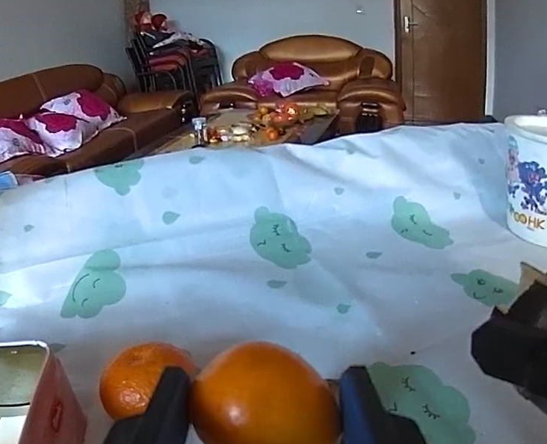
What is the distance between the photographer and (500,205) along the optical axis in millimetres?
401

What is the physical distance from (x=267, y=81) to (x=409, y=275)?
330.7cm

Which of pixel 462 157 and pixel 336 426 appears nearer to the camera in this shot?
pixel 336 426

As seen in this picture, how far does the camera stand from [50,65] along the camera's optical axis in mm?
3179

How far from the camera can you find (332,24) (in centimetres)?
393.7

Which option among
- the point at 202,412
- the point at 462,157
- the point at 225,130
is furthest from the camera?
the point at 225,130

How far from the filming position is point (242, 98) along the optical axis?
10.957ft

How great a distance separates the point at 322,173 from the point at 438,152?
12.3 cm

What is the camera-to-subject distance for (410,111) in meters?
4.136

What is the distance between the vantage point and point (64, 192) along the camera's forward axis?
354mm

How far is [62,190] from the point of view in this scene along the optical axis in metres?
0.355

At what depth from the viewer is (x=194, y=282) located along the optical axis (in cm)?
30.8

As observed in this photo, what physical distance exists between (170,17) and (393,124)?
2513 mm

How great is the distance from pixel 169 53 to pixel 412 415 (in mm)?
4086

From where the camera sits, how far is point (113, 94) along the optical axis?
3.438 m

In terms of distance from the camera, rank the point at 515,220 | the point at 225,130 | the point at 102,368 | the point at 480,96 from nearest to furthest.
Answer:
the point at 102,368 → the point at 515,220 → the point at 225,130 → the point at 480,96

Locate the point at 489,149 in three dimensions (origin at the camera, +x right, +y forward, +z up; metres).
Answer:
(0.224, 0.436, 0.079)

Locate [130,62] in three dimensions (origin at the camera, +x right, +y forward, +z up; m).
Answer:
(-1.414, 4.231, 1.619)

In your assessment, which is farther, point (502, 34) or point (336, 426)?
point (502, 34)

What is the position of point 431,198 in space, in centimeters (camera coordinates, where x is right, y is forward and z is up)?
(14.3, 39.6, 2.3)

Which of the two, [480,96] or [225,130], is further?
[480,96]

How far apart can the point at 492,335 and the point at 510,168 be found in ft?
0.945

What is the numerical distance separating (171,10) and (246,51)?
90.0 centimetres
